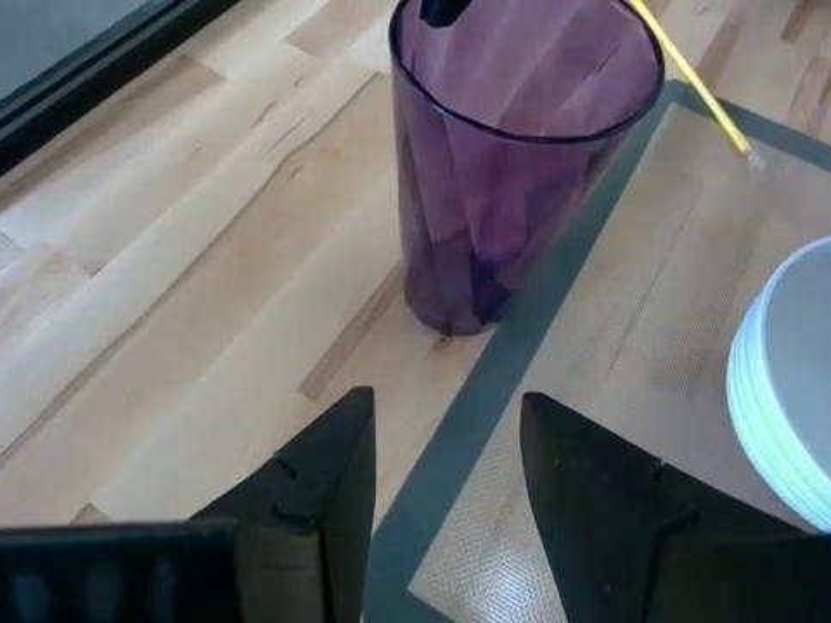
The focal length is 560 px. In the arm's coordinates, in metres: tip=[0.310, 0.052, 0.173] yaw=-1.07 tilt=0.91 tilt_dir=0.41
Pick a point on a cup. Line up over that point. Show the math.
Cup: at (513, 165)
Spot straight below the gripper: (387, 554)
Offset right in the image ≈ 0.025 m
Offset up in the image ≈ 0.088 m
Image right, in the arm's axes = (cos(yaw), sin(yaw)) = (cos(-1.07), sin(-1.07)) = (0.480, -0.877)
Image up, in the arm's axes = (-sin(yaw), cos(yaw)) = (0.877, 0.480)
Move = offset right × image right + offset up × image up = 0.025 × (0.480, -0.877) + 0.088 × (0.877, 0.480) = (0.089, 0.020) m
New position = tip + move = (0.310, 0.052) + (0.089, 0.020) = (0.399, 0.072) m
Length of the move = √(0.089² + 0.020²) = 0.091 m
Lined up before the move (within 0.02 m)? 0.091 ≥ 0.02, so no
